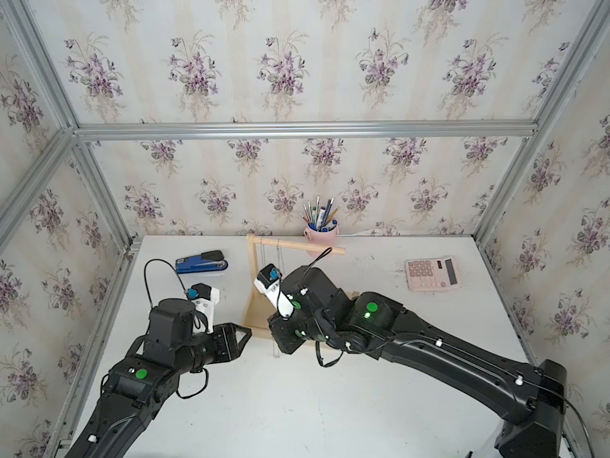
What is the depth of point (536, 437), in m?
0.418
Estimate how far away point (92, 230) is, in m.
1.085
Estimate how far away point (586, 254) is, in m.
0.855
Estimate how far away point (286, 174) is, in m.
1.102
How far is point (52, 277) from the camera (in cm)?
90.5
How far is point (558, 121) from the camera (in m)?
0.929
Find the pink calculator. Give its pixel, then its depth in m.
(423, 275), 1.116 m
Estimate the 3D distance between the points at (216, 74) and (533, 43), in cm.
73.0
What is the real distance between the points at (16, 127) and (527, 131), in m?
1.210
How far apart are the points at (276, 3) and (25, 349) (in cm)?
91.6
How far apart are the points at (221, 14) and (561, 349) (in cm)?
111.7
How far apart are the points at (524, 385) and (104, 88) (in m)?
1.034
